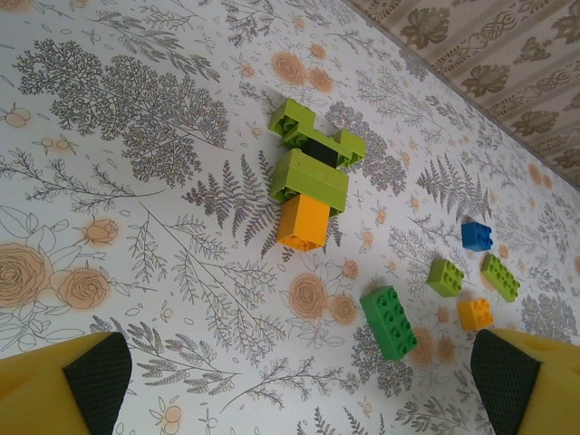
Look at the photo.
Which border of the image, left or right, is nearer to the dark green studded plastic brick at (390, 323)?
right
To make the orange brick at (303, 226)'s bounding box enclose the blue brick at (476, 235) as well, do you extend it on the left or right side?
right
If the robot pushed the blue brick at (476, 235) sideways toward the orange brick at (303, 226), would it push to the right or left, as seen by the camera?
left
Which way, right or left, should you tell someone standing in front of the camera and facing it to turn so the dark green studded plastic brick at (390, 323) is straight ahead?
left
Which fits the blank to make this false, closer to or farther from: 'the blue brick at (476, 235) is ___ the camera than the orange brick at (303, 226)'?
closer to
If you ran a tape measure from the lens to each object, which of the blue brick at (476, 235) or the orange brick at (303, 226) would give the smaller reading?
the orange brick
